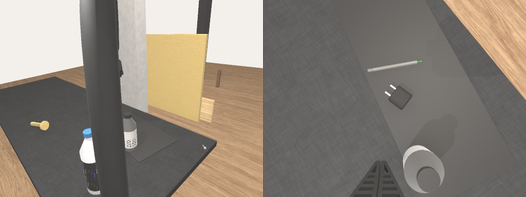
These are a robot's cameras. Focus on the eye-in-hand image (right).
<question>what is distance between the bottle at (422, 168) and the plug at (399, 96)
Give it in metres. Round it. Digits only.</question>
<answer>0.17</answer>
<question>what is distance between the point at (395, 126) and the pen at (393, 66)
Give it in metres. Round it. Digits only.</question>
<answer>0.14</answer>
<question>what is distance between the point at (456, 186) and the point at (291, 161)
Give it in metres. Round it. Digits only.</question>
<answer>0.36</answer>
<question>what is distance between the point at (268, 88) and the point at (399, 10)
Give it in metres. Round it. Digits only.</question>
<answer>0.37</answer>
<question>what is distance between the point at (296, 136) and the point at (408, 38)
Give it in metres. Round it. Digits only.</question>
<answer>0.35</answer>
<question>What's the distance to the point at (408, 38) from the camera position (metres)? Round it. Digits only.</question>
<answer>0.44</answer>
